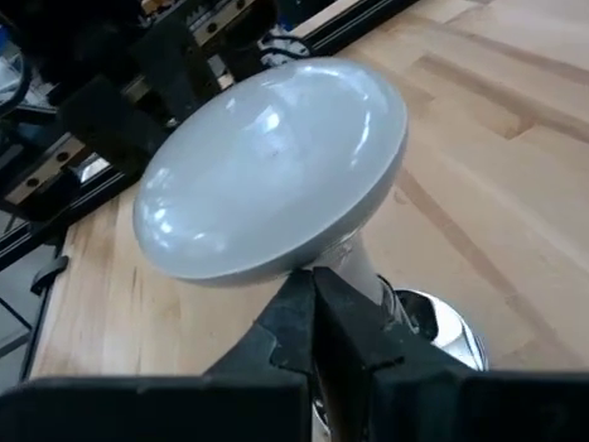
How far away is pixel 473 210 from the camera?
0.968 ft

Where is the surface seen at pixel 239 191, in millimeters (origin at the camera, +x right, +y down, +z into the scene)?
(-16, -9, 118)

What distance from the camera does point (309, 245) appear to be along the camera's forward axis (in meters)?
0.10

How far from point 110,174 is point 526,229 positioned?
1.832 feet

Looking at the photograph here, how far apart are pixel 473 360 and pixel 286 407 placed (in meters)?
0.21

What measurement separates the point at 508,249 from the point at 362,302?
0.22m

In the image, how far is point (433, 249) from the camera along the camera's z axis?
11.37 inches

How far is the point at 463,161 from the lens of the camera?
330mm

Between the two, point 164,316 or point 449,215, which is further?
point 164,316

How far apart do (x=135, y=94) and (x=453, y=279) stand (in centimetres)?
21.5

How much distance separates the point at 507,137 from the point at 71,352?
438 millimetres

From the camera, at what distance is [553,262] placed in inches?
9.66

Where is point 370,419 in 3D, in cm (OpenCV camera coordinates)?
(1.1, 3.0, 6.2)

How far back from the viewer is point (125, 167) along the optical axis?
0.21 meters

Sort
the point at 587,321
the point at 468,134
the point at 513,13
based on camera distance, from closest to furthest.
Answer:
the point at 587,321 → the point at 468,134 → the point at 513,13

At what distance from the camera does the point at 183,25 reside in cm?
18.3

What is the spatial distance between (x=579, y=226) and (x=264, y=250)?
232mm

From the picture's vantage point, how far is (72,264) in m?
0.52

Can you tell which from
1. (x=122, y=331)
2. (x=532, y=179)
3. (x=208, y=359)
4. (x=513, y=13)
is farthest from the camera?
(x=513, y=13)

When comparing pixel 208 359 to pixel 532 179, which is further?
pixel 208 359

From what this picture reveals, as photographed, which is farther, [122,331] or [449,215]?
[122,331]

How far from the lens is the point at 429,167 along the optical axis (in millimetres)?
344

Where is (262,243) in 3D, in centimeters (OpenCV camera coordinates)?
(-0.8, 0.6, 10.4)
